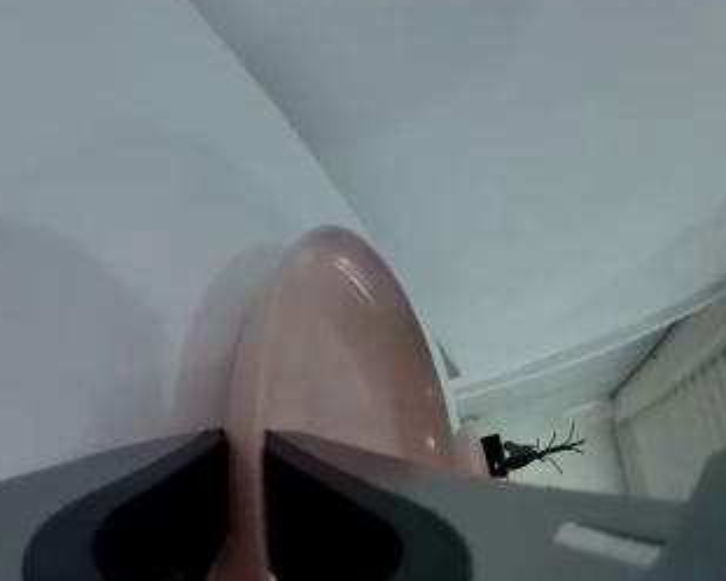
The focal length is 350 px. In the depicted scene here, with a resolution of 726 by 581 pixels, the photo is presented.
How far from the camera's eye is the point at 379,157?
516 mm

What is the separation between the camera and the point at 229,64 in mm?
272

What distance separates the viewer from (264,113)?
1.019ft

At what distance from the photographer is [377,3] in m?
0.334

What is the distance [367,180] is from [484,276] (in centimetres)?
45.2

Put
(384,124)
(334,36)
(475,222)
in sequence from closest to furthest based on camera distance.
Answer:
(334,36)
(384,124)
(475,222)

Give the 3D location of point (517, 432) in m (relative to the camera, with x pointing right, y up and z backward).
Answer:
(1.645, -1.450, -3.686)

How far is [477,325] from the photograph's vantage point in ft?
3.667

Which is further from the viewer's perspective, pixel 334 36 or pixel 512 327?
pixel 512 327

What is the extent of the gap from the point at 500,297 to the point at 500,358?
1.827 feet

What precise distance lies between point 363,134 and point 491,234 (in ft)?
1.265

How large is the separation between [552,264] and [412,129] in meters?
0.603

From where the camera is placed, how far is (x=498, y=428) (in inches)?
141.51

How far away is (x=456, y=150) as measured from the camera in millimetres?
540

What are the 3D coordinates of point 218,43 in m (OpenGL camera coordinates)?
(-0.120, 0.234, -0.264)

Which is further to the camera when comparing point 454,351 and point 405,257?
point 454,351

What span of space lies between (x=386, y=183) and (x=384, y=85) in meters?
0.168

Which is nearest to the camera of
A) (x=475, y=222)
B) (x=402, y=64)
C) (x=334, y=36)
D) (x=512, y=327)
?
(x=334, y=36)

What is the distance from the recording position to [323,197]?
1.289ft

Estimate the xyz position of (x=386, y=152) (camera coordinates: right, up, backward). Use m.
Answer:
(0.041, 0.201, -0.512)

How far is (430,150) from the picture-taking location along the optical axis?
528mm

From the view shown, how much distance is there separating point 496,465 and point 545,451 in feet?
1.361

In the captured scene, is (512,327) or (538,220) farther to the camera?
(512,327)
